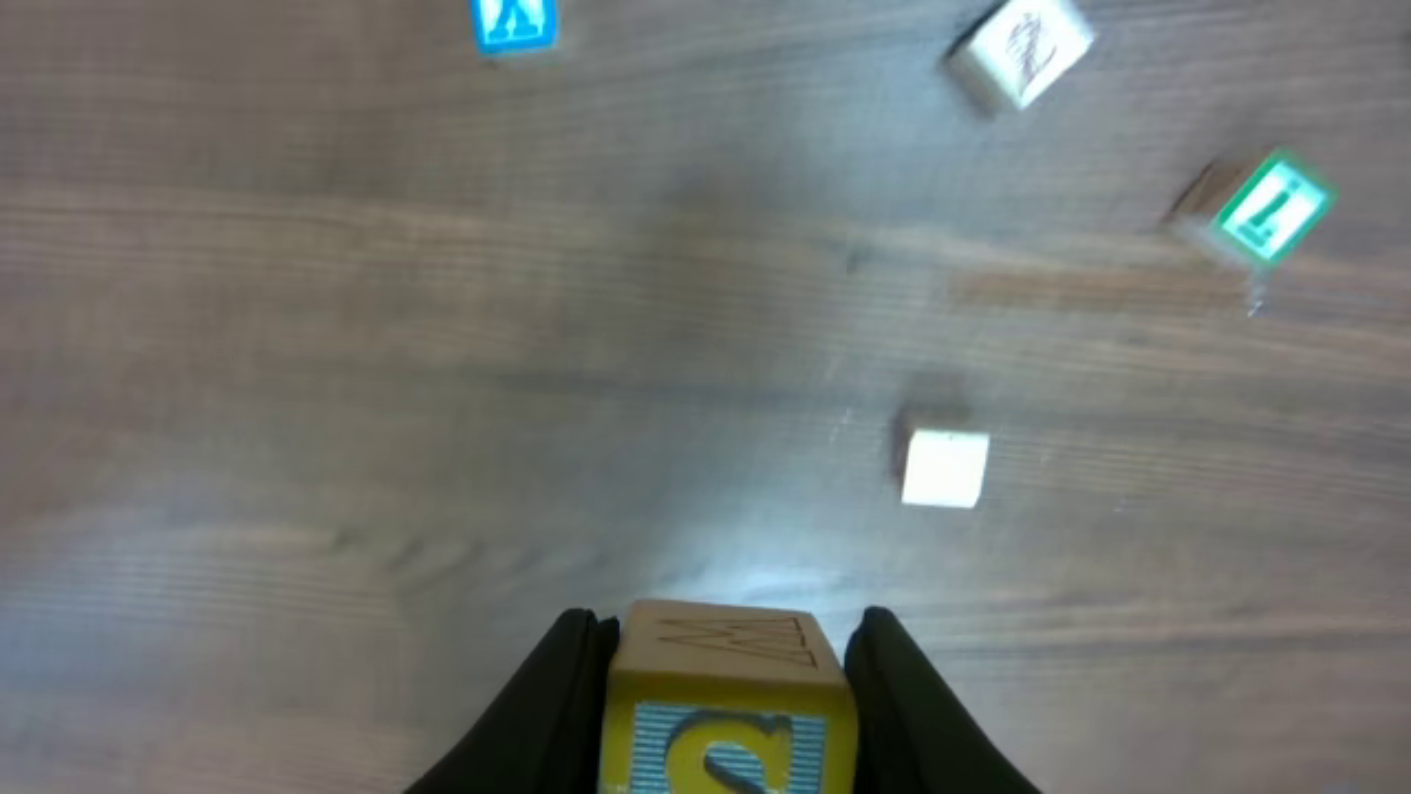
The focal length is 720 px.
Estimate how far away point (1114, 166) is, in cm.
28.0
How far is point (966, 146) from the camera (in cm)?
28.3
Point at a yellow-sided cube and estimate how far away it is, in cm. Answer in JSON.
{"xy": [733, 713], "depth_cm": 7.5}
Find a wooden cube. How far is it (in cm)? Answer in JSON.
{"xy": [1257, 201], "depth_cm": 25.2}
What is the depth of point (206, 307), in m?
0.33
